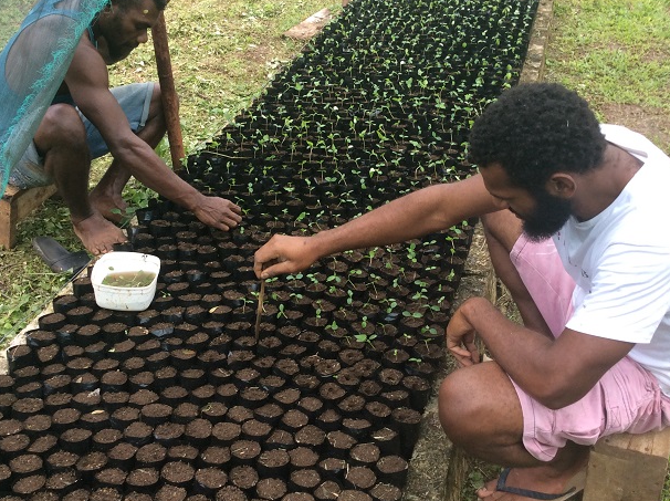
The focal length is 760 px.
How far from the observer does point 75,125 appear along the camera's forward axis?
11.7 feet

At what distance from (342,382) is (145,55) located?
4788 millimetres

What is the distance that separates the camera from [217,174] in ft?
12.9

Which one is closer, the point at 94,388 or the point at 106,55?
the point at 94,388

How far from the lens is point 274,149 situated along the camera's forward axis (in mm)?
4229

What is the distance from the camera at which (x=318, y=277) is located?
3269mm

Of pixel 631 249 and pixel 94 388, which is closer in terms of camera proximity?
pixel 631 249

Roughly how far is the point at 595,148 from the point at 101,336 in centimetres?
192

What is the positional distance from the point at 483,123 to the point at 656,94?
4551mm

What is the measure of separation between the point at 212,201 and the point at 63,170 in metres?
0.78

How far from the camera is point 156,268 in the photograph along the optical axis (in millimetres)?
3170

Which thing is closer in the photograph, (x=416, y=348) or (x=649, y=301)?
(x=649, y=301)

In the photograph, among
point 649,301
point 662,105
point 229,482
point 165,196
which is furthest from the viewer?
point 662,105

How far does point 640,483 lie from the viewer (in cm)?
246

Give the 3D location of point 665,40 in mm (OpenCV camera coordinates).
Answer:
(3100, -1974, 7097)

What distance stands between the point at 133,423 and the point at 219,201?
1247mm

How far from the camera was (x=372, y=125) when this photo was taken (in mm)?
4624

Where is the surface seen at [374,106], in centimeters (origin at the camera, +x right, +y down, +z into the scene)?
(25, -92, 486)

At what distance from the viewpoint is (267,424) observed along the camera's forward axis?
2.53m

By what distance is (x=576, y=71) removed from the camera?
635cm

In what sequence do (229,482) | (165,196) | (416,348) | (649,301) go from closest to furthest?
1. (649,301)
2. (229,482)
3. (416,348)
4. (165,196)

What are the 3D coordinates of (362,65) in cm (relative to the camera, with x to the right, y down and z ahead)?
(20, -133, 546)

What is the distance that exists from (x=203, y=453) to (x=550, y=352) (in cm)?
110
